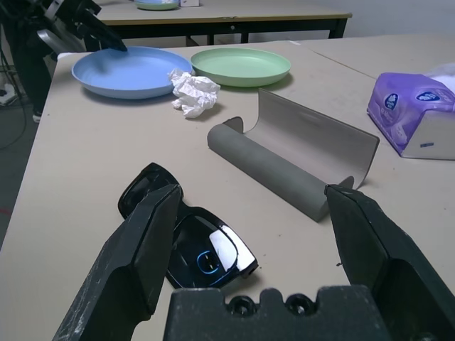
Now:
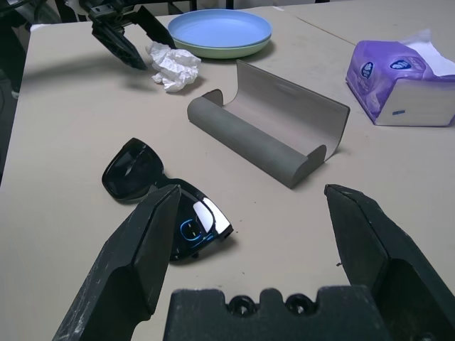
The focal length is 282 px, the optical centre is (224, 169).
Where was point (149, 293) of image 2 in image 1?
on the gripper
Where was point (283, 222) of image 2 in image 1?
[311, 259]
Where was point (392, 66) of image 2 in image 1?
[418, 98]
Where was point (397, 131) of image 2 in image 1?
[426, 164]
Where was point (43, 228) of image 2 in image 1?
[53, 254]
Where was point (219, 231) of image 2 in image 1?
[242, 267]
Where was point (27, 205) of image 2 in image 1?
[39, 229]
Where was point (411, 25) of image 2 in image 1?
[429, 61]
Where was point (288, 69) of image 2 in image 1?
[308, 99]
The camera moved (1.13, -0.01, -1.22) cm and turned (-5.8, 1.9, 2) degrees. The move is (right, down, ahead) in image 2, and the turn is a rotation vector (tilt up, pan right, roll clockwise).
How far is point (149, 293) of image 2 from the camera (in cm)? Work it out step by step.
Match in image 1: it moves with the camera, so can't triangulate
Depth by eye ≈ 8.7 cm
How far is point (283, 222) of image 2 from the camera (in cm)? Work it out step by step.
Match in image 1: (311, 259)
Lens distortion: small
Without the rotation = (311, 259) rotated by (5.8, -1.9, -2) degrees = (301, 225)
Shift in x = 301 - 283 = 18 px
Pixels from centre = 301 - 224 = 77 px
Depth = (focal length · move right - pixels from centre · move ahead) / shift = (282 · 1.13 - 77 · (-1.22)) / 18 = (318.66 - (-93.94)) / 18 = 412.6 / 18 = 22.9 cm
